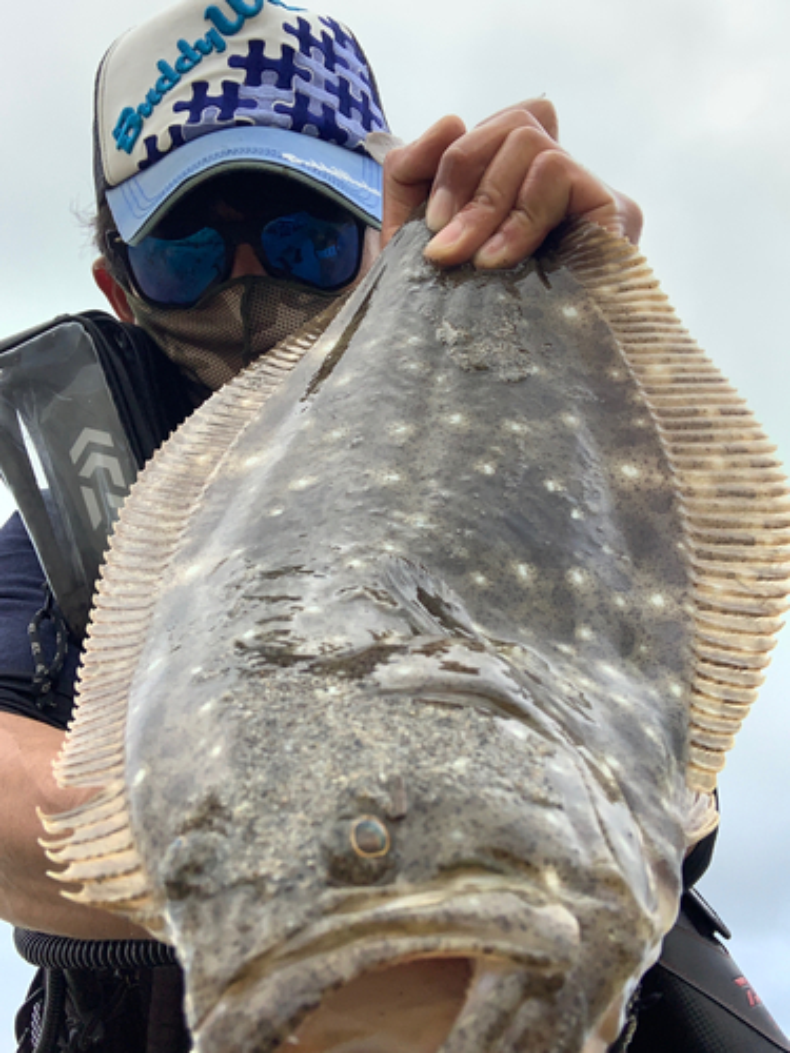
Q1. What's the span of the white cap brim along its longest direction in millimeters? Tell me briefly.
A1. I'd say 158 millimeters.

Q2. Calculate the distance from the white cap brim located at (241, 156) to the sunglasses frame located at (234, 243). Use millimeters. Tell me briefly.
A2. That's roughly 49 millimeters.

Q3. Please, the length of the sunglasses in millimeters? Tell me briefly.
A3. It comes to about 142 millimeters.

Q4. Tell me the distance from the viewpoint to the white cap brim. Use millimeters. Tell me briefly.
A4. Depth: 710 millimeters.

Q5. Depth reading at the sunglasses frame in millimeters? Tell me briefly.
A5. Estimated at 724 millimeters.

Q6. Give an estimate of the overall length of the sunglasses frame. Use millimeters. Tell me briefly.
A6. It comes to about 154 millimeters.

